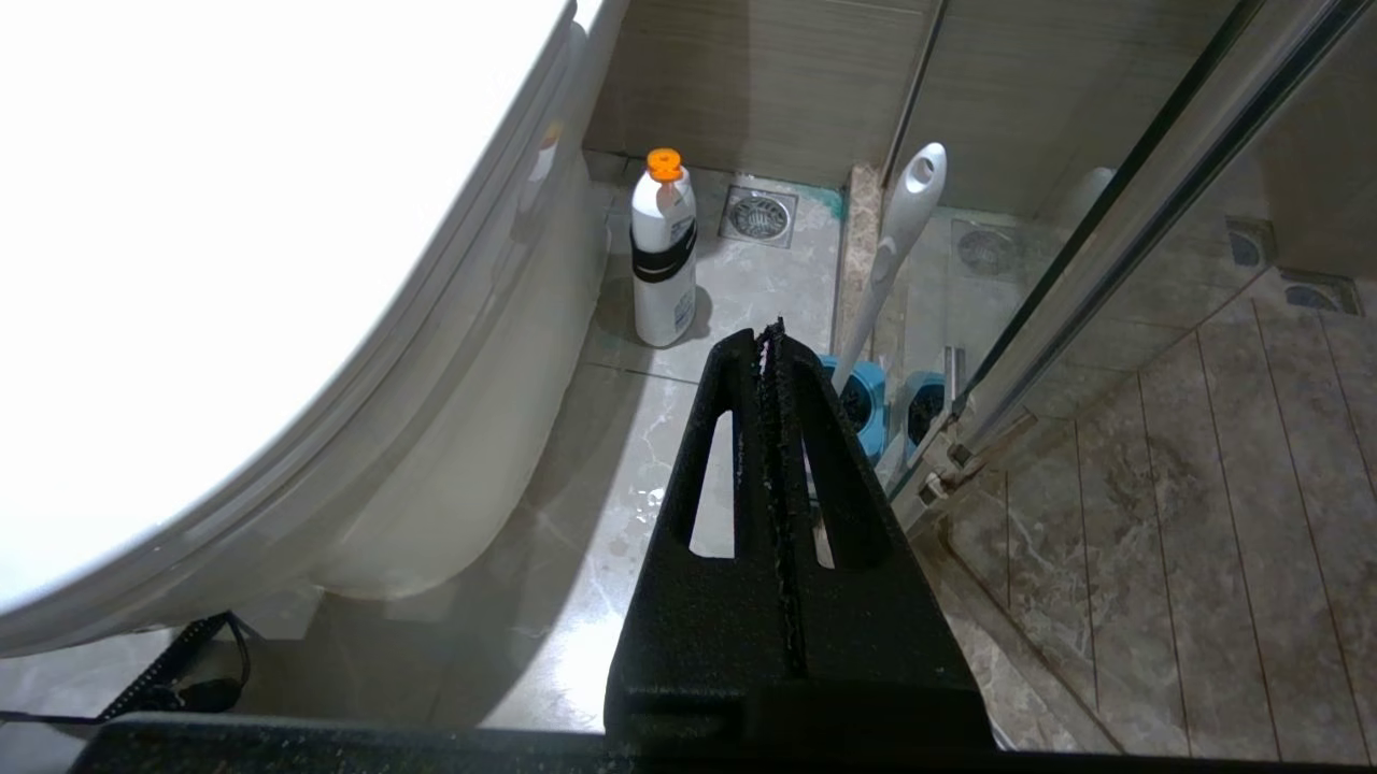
the cleaner @ column 663, row 253 span across: 6.8 cm
viewer distance to the cleaner @ column 663, row 253: 70.3 cm
